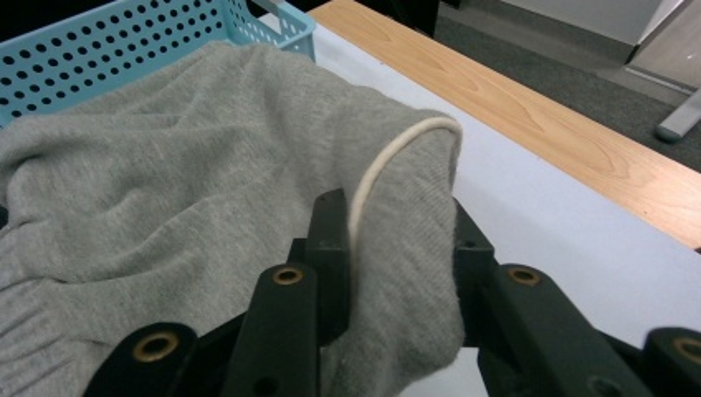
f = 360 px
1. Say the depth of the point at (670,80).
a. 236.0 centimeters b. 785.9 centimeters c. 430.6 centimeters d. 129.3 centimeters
d
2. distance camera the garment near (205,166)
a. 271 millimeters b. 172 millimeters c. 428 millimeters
b
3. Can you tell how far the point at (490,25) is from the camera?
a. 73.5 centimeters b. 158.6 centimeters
b
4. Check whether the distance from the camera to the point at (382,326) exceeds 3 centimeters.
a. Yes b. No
a
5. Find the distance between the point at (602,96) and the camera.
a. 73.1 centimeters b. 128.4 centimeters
b
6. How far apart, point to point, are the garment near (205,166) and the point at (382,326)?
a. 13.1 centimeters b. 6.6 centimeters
a
